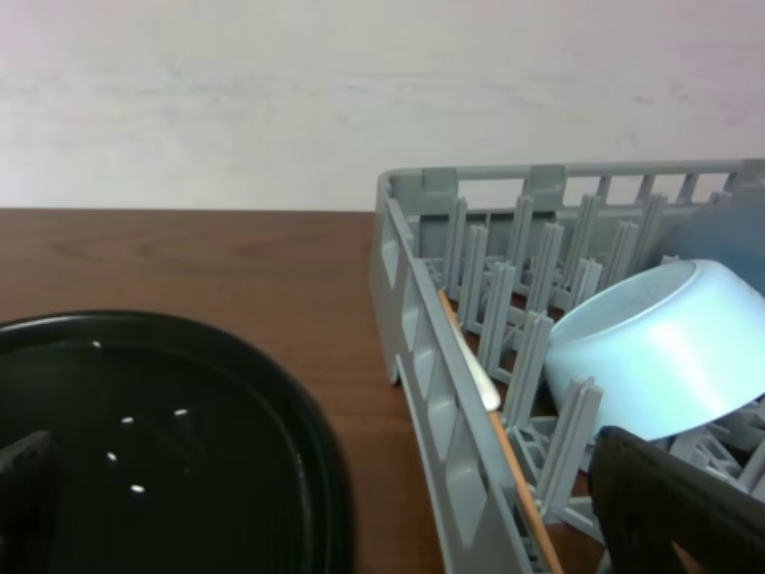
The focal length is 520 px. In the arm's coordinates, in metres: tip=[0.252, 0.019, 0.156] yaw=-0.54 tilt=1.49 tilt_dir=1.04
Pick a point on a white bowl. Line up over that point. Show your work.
White bowl: at (679, 340)
Spot straight below the gripper: below the picture
Gap right in the picture ≈ 0.151 m
Gap up in the picture ≈ 0.120 m
Picture right, in the arm's axes = (cos(yaw), sin(yaw)) = (cos(-0.54), sin(-0.54)) = (0.858, -0.514)
Picture up, in the arm's axes = (-sin(yaw), cos(yaw)) = (0.514, 0.858)
Move = gap right × picture right + gap up × picture up = 0.151 × (0.858, -0.514) + 0.120 × (0.514, 0.858) = (0.191, 0.025) m
Goal = tip + move = (0.252, 0.019) + (0.191, 0.025) = (0.443, 0.044) m
Length of the move = √(0.191² + 0.025²) = 0.193 m
Lined up to begin with (within 0.02 m)? 0.193 ≥ 0.02, so no
